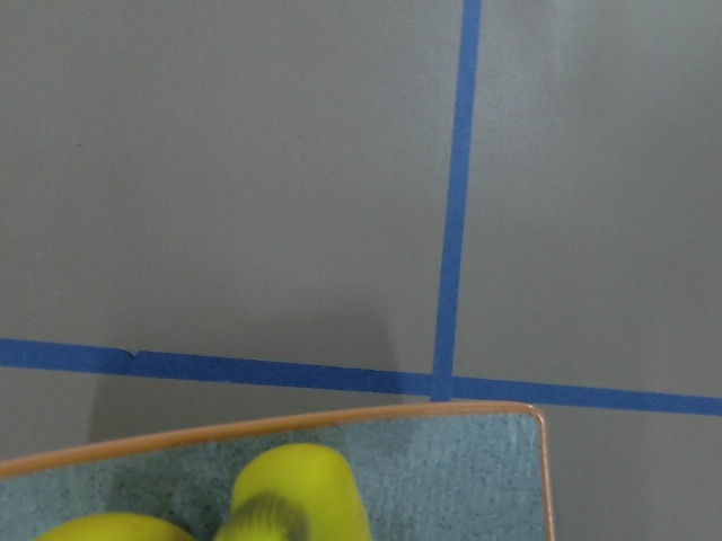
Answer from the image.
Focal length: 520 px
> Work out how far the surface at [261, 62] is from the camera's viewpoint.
23.2 centimetres
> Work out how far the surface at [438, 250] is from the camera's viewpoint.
24.8 centimetres
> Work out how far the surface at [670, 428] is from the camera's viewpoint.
27.8 centimetres
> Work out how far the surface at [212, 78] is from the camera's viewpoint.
22.6 centimetres
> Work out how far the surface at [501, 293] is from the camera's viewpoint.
25.6 centimetres
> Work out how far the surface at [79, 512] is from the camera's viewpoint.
14.7 centimetres
